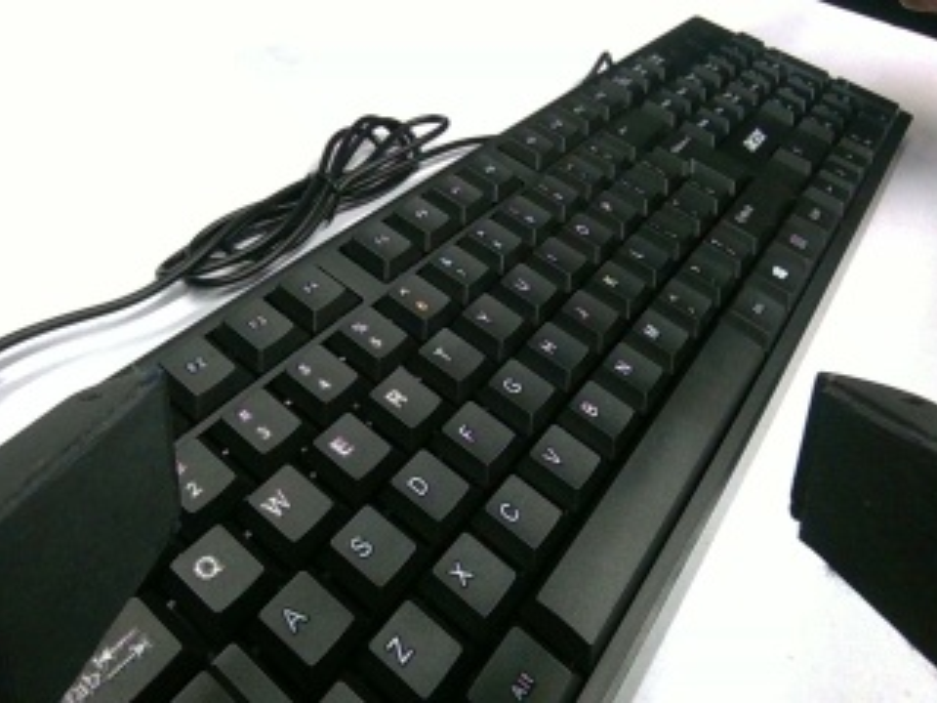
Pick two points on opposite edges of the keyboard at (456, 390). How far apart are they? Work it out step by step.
Actual size ≈ 13.1 cm
Edges: (253, 287), (708, 518)
Apparent size = √((708 - 253)² + (518 - 287)²) = 510 px
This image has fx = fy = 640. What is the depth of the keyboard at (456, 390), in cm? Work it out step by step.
Distance from the camera = focal length · actual size / apparent size = 640 · 13.1 / 510 = 16.4 cm
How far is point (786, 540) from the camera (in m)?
0.164
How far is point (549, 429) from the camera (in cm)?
15.5
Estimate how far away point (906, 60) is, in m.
0.418
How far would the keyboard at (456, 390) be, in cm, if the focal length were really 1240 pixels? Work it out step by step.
Distance from the camera = focal length · actual size / apparent size = 1240 · 13.1 / 510 = 31.9 cm
